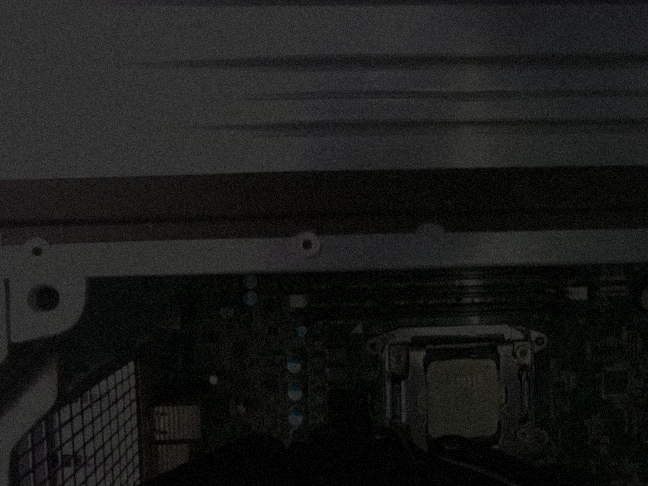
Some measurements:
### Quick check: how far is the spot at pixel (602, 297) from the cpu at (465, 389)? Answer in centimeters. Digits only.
9.7

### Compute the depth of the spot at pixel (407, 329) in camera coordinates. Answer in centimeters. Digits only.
22.7

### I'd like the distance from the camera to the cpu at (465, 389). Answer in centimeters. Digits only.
22.0

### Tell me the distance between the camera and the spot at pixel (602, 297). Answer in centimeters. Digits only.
23.1

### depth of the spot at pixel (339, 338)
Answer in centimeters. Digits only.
22.6

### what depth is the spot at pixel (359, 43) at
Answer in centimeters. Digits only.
24.1

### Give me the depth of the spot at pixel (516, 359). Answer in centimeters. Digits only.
22.3

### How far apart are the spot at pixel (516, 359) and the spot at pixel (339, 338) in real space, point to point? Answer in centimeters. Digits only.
9.9

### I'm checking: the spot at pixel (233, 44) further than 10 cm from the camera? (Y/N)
Y.

